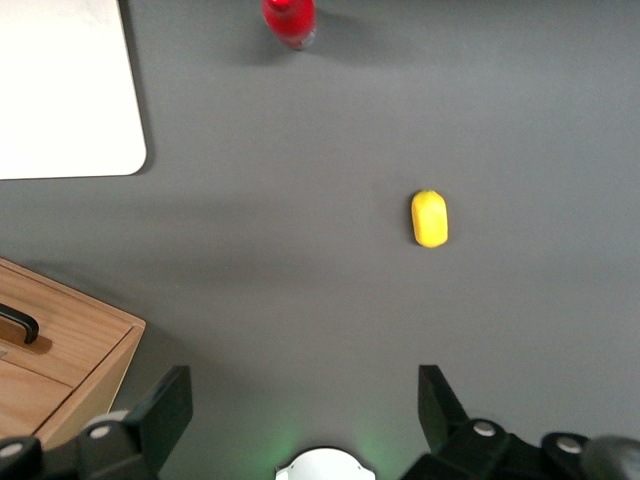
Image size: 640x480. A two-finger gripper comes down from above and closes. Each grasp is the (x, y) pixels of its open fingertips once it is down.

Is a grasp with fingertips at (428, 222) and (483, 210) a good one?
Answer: No

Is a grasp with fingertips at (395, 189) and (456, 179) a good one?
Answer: No

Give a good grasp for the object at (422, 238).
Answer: [[401, 220], [450, 219]]

